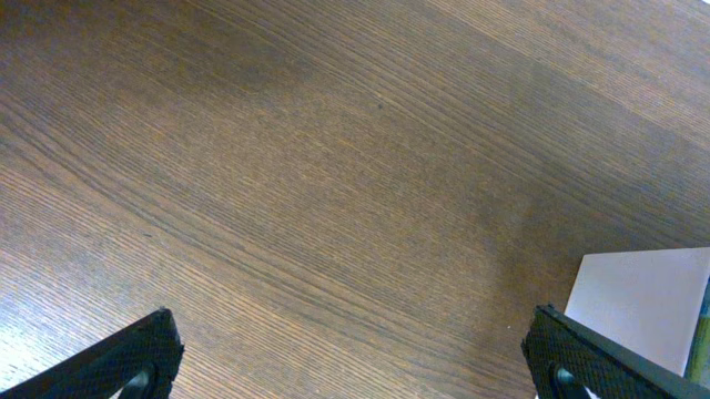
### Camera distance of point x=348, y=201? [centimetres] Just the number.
26.8

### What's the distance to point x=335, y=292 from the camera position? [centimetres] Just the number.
25.4

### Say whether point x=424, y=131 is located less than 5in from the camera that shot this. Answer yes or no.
no

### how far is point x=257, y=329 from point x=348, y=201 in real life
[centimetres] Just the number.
10.9

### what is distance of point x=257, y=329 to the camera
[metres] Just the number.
0.243

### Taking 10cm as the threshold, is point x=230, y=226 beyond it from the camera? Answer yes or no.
yes

